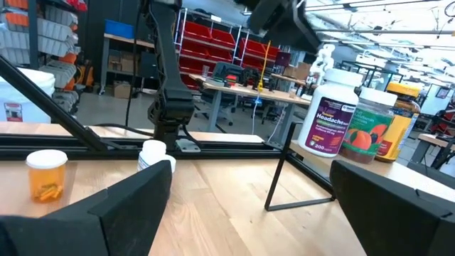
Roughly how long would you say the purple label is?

7.9 centimetres, roughly.

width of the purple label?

roughly 5.0 centimetres

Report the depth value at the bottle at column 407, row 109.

The bottle at column 407, row 109 sits about 38.4 centimetres away.

